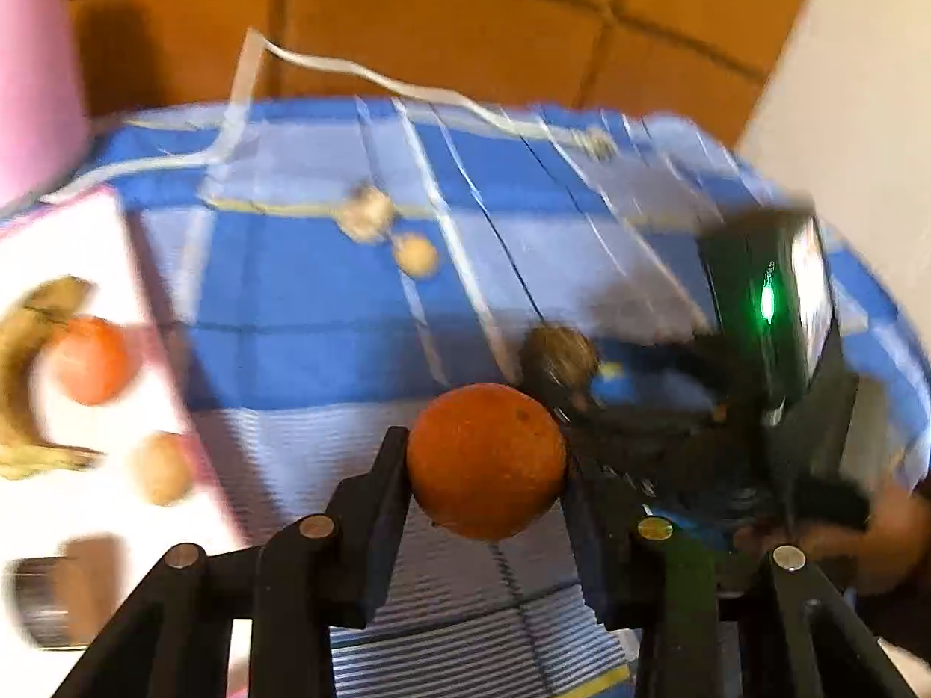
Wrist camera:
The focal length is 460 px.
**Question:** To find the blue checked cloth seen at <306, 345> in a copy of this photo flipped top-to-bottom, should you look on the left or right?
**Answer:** Left

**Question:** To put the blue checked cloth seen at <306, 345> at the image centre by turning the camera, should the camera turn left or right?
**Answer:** Left

